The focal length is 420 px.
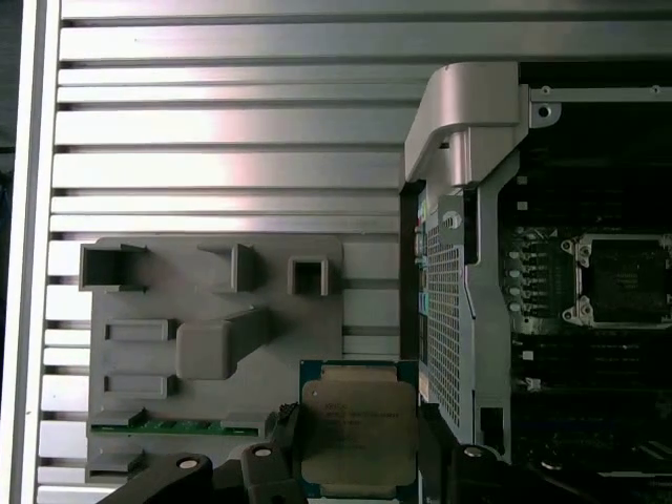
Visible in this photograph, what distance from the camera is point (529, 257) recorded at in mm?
332

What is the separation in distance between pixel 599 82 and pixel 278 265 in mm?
254

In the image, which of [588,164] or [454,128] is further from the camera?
[588,164]

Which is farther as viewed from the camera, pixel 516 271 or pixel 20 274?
pixel 20 274

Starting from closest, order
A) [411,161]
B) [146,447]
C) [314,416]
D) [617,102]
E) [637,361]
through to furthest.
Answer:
[314,416] → [617,102] → [411,161] → [637,361] → [146,447]

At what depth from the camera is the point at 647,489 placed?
0.827ft

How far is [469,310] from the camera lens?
7.48 inches

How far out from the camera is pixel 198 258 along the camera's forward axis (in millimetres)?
361

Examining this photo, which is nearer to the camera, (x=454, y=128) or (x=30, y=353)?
(x=454, y=128)

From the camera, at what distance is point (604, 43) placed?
0.362 m

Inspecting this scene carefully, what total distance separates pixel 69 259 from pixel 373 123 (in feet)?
0.978

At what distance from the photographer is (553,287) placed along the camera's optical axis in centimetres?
33.0

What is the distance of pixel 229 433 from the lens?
0.327 metres

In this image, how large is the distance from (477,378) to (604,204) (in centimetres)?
23.4

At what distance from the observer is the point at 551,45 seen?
363 mm

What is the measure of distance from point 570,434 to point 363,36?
0.368 m

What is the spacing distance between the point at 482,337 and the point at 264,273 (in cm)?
21.5

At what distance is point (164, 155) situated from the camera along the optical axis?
0.374 m

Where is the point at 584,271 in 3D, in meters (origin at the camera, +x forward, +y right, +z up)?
(0.329, 0.199, -0.012)

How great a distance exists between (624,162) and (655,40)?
13.1 centimetres

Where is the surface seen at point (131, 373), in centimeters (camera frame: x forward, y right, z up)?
(35.4, -17.3, -10.0)

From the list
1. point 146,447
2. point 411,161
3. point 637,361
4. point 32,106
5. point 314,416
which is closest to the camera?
point 314,416

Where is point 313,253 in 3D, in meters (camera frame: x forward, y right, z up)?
(0.358, -0.018, 0.002)
